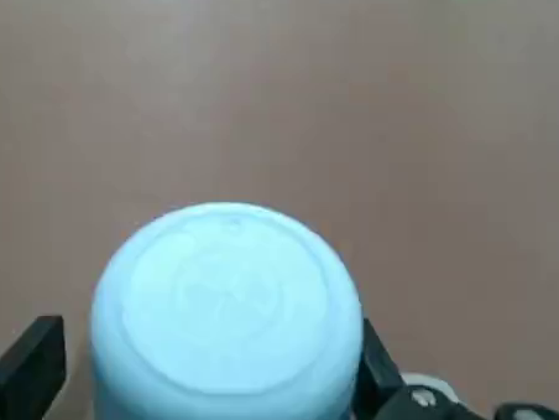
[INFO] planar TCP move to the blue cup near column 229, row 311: right by 0.9 cm / up by 2.7 cm
